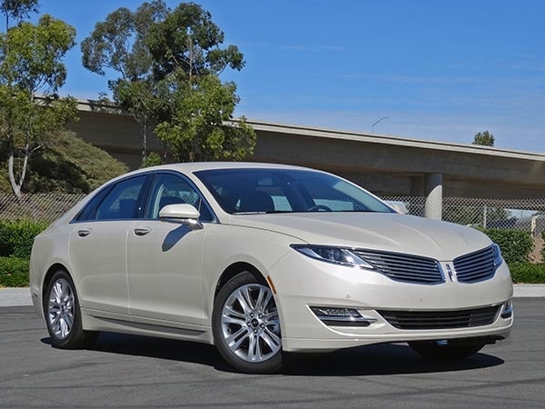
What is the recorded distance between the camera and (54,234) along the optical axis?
382 inches

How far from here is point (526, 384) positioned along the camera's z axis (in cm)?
685

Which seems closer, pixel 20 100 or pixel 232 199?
pixel 232 199

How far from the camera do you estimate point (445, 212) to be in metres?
37.6

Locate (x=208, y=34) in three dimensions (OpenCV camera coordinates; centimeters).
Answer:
(-317, -843, 5250)

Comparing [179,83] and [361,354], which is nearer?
[361,354]

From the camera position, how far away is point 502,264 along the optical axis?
7.64m

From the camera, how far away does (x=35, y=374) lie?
772cm

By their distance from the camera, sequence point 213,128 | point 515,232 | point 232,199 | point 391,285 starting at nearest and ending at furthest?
point 391,285
point 232,199
point 515,232
point 213,128

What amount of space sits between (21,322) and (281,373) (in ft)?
19.5

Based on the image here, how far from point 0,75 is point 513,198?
41541mm

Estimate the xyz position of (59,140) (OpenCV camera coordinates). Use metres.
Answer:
(-9.55, -2.87, 47.53)

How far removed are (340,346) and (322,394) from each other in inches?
21.0

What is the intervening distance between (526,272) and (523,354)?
527 inches

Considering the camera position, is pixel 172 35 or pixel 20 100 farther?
pixel 172 35

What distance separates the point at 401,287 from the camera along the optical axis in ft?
22.5

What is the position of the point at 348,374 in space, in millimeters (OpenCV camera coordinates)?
(519, 1165, 7258)

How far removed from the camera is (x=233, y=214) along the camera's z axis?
7828 millimetres

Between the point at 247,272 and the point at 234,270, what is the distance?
0.51 ft

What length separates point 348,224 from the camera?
7391 millimetres

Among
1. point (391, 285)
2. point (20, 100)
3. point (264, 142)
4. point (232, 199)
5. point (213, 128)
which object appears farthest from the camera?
point (264, 142)

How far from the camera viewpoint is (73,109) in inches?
1567

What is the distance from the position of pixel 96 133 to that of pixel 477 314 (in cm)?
4635
